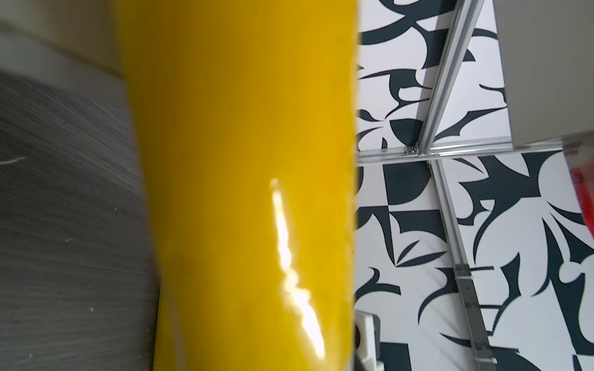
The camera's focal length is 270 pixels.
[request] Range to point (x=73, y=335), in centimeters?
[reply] 18.8 centimeters
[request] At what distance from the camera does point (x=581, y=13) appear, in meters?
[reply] 0.150 meters
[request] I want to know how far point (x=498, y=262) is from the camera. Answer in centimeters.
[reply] 73.6 centimeters
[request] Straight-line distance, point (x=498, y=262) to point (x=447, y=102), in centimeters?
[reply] 40.4 centimeters
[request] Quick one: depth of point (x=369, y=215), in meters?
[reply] 0.840 meters
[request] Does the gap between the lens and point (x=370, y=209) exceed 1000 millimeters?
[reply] no
